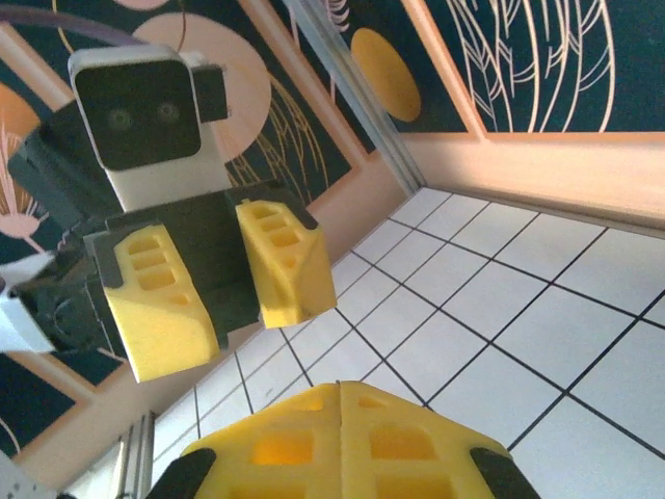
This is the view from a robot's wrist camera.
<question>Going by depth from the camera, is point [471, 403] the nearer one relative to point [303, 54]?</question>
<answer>yes</answer>
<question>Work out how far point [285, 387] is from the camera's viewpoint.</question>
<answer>about 62.2 cm</answer>
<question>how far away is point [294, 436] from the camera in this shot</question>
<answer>about 7.0 cm</answer>
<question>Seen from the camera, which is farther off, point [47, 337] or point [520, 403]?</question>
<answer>point [520, 403]</answer>
